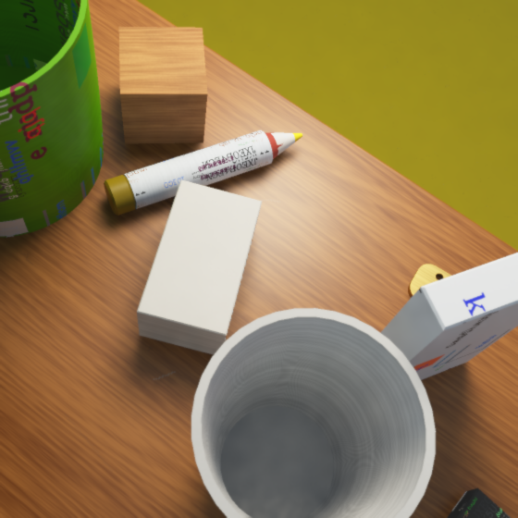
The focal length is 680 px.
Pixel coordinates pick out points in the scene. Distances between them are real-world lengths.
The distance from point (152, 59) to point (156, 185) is 59mm.
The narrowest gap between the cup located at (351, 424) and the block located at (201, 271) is 21mm.
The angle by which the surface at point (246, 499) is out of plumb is 90 deg.
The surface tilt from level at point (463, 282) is 0 deg.
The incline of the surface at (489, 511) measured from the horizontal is 0 deg.
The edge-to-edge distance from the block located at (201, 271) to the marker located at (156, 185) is 6mm.
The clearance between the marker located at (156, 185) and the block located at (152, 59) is 10mm.
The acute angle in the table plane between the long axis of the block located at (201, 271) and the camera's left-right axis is 77 deg.
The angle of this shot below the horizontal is 64 deg.
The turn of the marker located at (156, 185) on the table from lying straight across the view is 25 deg.
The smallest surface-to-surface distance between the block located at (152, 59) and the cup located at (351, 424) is 129mm.
